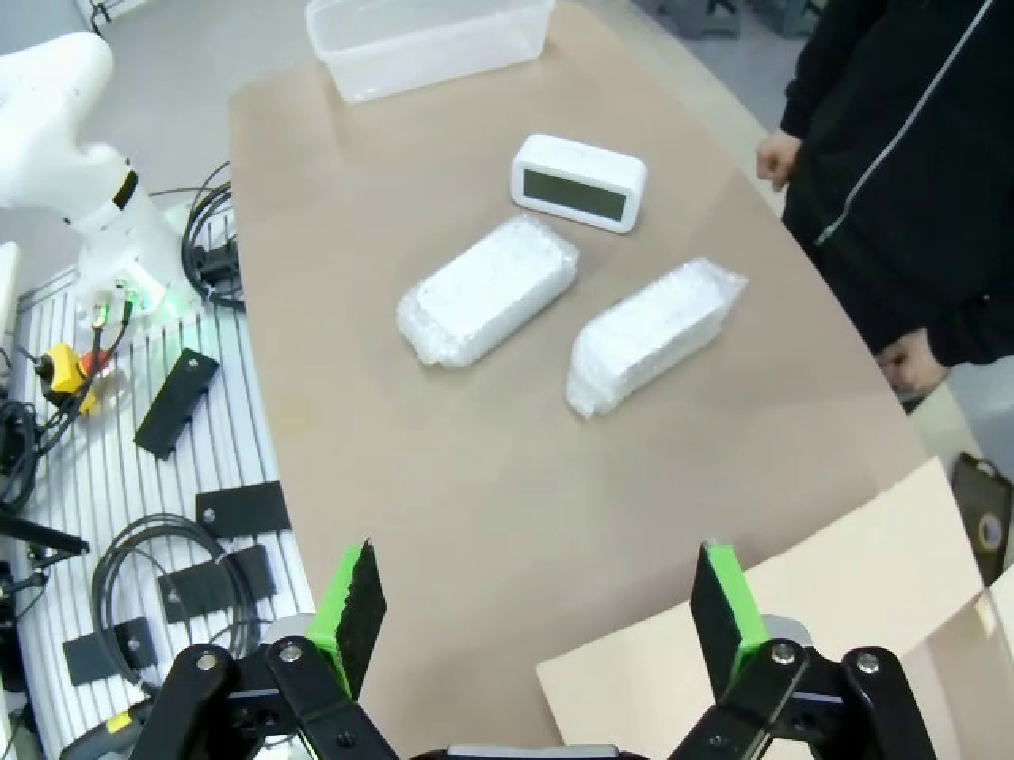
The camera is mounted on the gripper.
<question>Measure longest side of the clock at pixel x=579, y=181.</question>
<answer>It's about 13.6 centimetres long.</answer>
